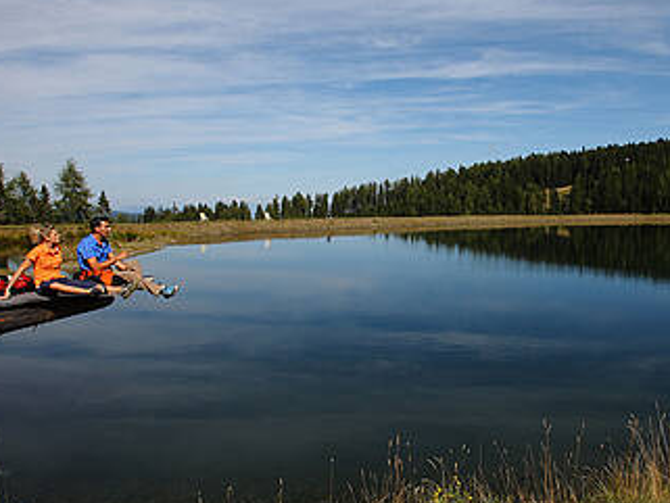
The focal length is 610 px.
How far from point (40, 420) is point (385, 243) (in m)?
56.6

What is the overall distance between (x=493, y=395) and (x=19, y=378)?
12243 millimetres

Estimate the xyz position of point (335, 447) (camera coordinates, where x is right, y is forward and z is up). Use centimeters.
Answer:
(5, 1141, -365)

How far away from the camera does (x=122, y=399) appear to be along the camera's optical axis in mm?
15136

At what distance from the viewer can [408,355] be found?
17845mm

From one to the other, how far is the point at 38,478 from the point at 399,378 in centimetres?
802

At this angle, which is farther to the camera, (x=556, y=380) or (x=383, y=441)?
(x=556, y=380)

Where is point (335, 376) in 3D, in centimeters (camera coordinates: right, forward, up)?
(8, 1610, -329)

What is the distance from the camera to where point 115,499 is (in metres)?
10.00

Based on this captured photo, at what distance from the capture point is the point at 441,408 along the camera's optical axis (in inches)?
518

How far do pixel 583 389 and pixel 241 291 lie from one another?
20773 millimetres

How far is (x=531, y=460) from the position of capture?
10156 millimetres

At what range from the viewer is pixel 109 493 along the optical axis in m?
10.2

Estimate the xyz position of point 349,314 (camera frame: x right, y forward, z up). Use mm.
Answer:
(709, 24974, -2566)

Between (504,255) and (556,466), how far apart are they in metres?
41.2

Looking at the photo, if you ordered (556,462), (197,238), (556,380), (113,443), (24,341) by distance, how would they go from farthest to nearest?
(197,238)
(24,341)
(556,380)
(113,443)
(556,462)

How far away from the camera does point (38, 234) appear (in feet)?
40.7

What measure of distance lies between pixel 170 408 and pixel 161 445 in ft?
7.48

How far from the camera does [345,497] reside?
9.48m

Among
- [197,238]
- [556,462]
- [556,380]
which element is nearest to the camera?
[556,462]

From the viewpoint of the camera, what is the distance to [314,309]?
2614cm

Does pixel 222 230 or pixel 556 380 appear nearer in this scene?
pixel 556 380

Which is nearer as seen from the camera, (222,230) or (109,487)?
(109,487)
